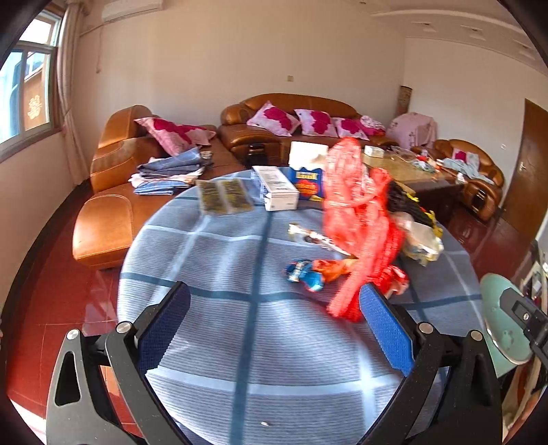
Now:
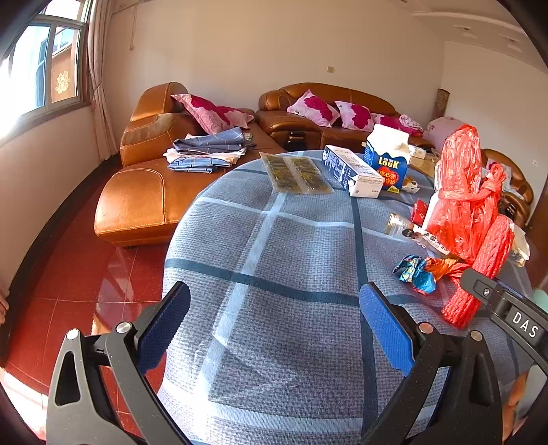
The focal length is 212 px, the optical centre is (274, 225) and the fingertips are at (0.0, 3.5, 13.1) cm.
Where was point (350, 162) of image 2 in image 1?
[269, 180]
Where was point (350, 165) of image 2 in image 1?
[267, 184]
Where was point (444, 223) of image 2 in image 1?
[334, 229]
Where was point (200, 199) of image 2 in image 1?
[145, 227]
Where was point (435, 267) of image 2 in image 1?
[326, 268]
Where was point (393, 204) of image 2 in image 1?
[309, 213]
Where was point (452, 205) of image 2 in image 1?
[335, 212]
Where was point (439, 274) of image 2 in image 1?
[333, 273]
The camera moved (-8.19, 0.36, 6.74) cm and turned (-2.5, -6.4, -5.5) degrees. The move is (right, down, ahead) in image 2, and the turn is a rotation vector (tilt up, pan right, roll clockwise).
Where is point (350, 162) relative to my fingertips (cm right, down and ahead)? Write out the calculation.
Same point in image 1: (269, 180)
Lens distortion: too large to triangulate
Depth by eye: about 32.2 cm
Right of the camera: about 12.4 cm
Down from the camera: about -10.2 cm
Offset = (right, down, depth) - fingertips = (12.4, -10.2, 32.2) - (0.0, 3.5, 13.1) = (12.4, -13.7, 19.1) cm
Between the fingers? no
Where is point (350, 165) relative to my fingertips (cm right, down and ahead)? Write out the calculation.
Same point in image 1: (267, 184)
Lens distortion: too large to triangulate
Depth by eye: about 30.6 cm
Right of the camera: about 11.8 cm
Down from the camera: about -9.2 cm
Offset = (right, down, depth) - fingertips = (11.8, -9.2, 30.6) - (0.0, 3.5, 13.1) = (11.8, -12.7, 17.5) cm
Between the fingers? no
